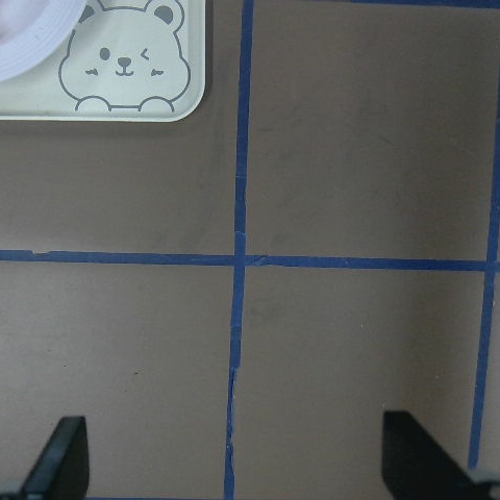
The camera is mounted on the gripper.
In the pointing direction, the distance still to close between the jaws and the plate at (9,35) is 28.6 cm.
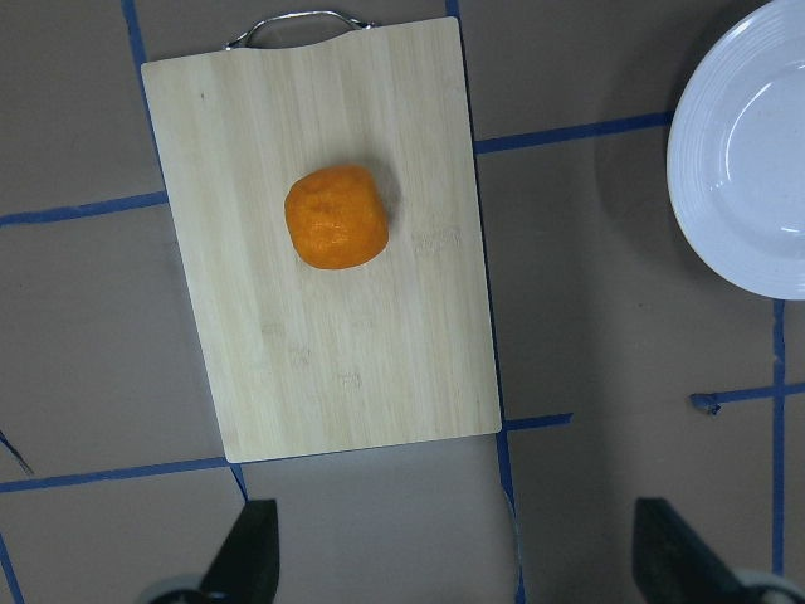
In the pointing direction, the distance still to close between the jaws and the plate at (736,144) is 30.2 cm.
